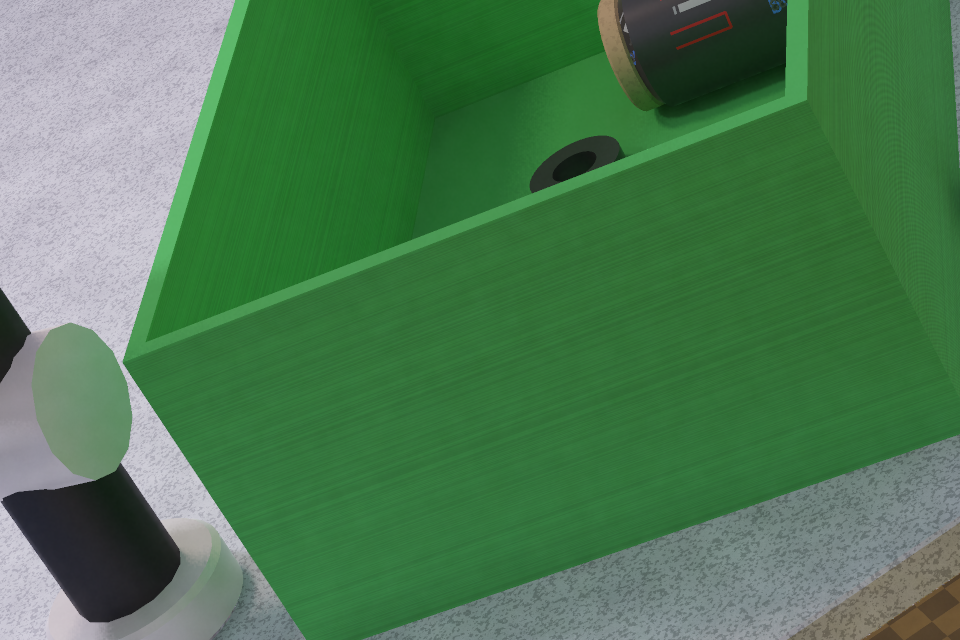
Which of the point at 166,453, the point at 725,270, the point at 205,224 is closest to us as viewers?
the point at 725,270

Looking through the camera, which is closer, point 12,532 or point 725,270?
point 725,270

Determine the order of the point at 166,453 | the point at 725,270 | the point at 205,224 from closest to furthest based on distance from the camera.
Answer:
the point at 725,270 < the point at 205,224 < the point at 166,453

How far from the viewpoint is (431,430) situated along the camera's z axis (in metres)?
1.79

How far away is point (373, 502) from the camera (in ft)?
5.97

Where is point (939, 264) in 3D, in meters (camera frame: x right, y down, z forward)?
(0.252, -0.030, 1.820)

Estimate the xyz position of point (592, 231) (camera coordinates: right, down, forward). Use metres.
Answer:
(0.058, -0.046, 1.709)

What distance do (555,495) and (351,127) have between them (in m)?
0.47

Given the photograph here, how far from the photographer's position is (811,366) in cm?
174.4

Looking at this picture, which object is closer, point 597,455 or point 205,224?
point 597,455

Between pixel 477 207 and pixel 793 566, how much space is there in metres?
0.56

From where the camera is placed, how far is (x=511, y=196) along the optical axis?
2.21m

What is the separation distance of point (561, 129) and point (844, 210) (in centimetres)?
58.8

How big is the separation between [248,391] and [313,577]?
129 mm

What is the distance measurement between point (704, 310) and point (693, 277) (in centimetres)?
2.1

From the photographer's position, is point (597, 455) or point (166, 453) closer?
point (597, 455)

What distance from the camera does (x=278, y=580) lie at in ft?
6.09

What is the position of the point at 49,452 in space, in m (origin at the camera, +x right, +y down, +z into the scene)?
(-0.241, 0.074, 1.859)

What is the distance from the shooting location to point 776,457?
1779mm

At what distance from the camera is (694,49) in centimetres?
214.4

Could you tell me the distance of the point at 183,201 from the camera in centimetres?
191.0

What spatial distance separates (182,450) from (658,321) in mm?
276

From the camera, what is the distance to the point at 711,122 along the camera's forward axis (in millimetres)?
2164
